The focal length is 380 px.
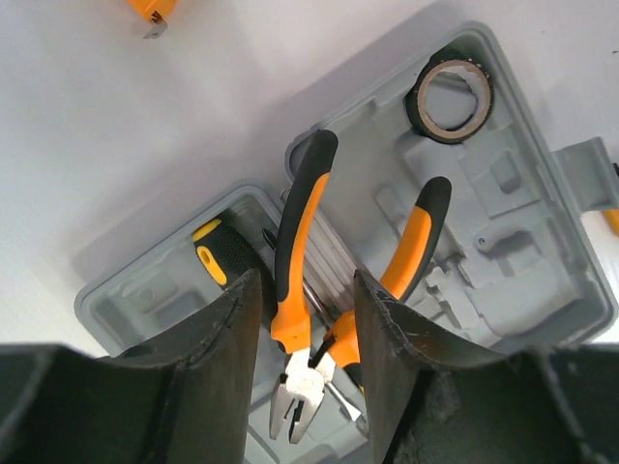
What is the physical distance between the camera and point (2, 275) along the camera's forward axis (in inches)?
7.98

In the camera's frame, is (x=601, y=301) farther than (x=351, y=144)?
Yes

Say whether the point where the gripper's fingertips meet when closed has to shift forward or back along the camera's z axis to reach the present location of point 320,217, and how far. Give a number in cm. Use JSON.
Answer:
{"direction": "forward", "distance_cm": 4.2}

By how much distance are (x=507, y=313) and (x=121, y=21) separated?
0.272 metres

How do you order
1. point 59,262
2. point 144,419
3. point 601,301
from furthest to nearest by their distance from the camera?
point 601,301, point 59,262, point 144,419

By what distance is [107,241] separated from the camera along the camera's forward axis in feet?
0.670

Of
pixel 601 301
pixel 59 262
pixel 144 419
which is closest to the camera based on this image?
pixel 144 419

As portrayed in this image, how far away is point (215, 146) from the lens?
19.8 centimetres

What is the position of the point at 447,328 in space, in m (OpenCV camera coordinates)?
(0.083, 0.059, 0.230)

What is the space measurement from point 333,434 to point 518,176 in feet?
0.637

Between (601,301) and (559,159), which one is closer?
(559,159)

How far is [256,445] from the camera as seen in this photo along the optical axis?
0.762 ft

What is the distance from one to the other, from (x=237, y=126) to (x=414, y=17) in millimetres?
107

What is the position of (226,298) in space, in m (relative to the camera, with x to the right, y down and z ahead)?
(-0.025, 0.019, 0.111)

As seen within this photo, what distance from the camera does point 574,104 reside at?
0.213 metres

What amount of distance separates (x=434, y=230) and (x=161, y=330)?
0.158 metres

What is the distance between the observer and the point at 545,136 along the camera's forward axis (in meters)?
0.216

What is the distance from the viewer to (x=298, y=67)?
0.633 feet

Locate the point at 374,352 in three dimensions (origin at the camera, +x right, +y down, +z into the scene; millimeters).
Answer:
(16, 31, 97)

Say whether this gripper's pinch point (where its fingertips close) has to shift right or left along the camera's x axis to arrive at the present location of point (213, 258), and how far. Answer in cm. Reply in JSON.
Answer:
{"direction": "left", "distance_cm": 4.7}

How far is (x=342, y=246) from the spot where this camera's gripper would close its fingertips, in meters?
0.055

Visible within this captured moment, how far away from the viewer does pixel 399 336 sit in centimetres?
8.2

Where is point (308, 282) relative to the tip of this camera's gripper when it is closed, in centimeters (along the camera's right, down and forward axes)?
(0.0, 0.9, 5.5)

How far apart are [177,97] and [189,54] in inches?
0.85

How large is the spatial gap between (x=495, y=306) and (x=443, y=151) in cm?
10.9

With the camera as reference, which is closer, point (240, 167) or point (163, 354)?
point (163, 354)

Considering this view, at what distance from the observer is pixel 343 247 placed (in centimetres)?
19.9
